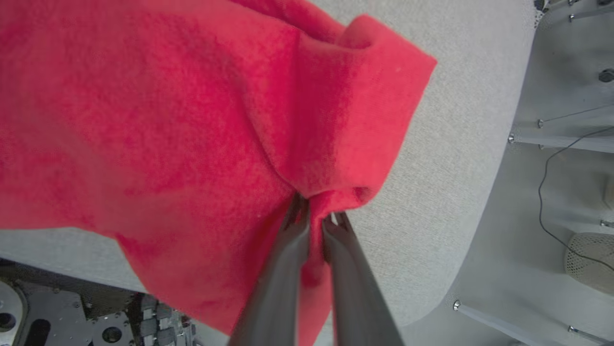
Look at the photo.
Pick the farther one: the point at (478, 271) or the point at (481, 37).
the point at (478, 271)
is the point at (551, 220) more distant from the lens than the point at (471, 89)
yes
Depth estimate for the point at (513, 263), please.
35.6 in
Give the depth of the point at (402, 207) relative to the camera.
8.6 in
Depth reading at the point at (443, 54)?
8.2 in
